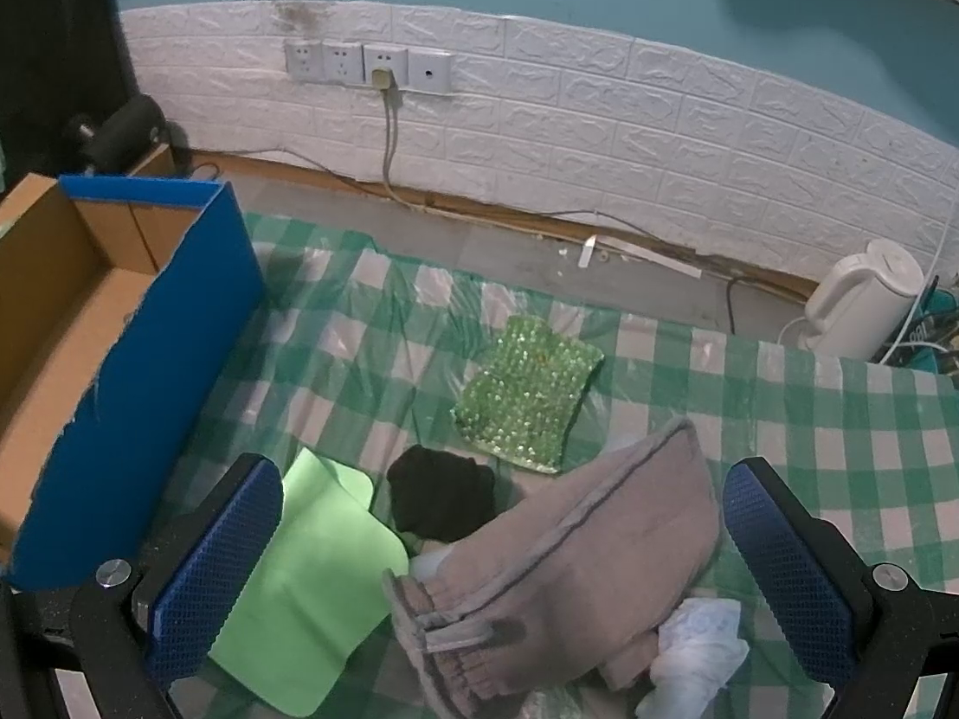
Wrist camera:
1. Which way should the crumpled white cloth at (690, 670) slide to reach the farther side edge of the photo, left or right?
Left.
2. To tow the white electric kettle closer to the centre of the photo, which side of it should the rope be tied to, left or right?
Left.
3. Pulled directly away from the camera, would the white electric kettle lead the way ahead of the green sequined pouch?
Yes.
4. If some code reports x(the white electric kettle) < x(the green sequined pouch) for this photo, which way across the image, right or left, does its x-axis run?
Left.
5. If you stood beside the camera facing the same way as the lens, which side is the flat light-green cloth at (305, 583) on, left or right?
Left.
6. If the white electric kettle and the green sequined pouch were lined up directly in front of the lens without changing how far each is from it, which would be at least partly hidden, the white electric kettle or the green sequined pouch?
The white electric kettle.
